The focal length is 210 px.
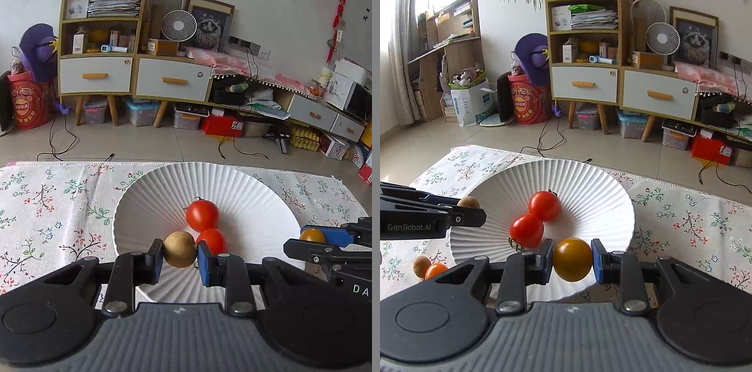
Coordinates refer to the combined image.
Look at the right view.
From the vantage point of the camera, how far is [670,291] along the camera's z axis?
0.059 metres

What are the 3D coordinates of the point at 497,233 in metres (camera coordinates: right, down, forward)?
(-0.082, 0.056, 0.240)

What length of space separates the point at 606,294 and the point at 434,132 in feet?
6.007

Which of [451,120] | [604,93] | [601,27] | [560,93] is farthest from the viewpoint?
[451,120]

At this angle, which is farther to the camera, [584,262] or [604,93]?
[604,93]

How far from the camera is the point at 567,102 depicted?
1.163m

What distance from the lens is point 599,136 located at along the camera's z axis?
3.766 ft

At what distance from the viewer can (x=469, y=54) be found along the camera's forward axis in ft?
4.451

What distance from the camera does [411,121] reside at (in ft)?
5.469

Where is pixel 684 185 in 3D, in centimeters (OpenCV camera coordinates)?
(49.8, -0.7, 80.2)

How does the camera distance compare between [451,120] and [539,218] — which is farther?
[451,120]

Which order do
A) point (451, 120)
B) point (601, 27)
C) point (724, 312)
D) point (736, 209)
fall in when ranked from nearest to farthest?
point (724, 312), point (736, 209), point (601, 27), point (451, 120)

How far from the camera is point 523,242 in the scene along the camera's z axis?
213mm

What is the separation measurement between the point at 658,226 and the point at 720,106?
2.850 ft

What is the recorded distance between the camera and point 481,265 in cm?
8.2

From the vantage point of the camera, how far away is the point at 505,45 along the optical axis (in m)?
1.262

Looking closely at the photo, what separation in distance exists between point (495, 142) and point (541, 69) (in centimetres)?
51.3

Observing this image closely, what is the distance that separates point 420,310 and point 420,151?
1600mm

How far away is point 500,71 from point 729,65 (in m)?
1.552

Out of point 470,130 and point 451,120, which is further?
point 451,120

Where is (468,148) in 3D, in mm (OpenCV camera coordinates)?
(-224, -86, 449)

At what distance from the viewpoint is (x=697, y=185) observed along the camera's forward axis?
0.794 meters
